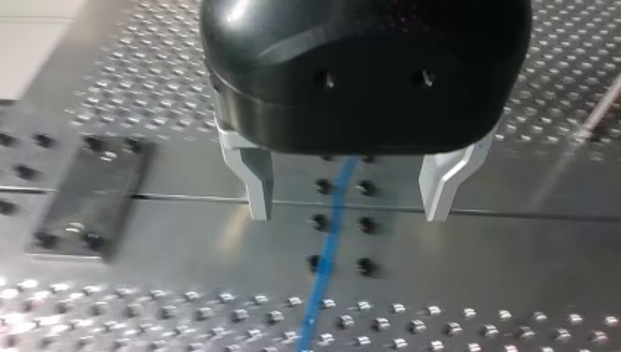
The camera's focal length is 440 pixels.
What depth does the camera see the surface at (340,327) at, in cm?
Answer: 24.9cm.
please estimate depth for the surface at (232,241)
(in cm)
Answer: 28.3cm.
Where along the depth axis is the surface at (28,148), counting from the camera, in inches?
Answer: 13.0in.
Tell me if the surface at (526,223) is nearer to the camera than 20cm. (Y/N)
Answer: N.
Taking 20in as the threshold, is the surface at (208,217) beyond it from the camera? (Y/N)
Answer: N.
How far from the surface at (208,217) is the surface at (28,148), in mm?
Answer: 155mm.
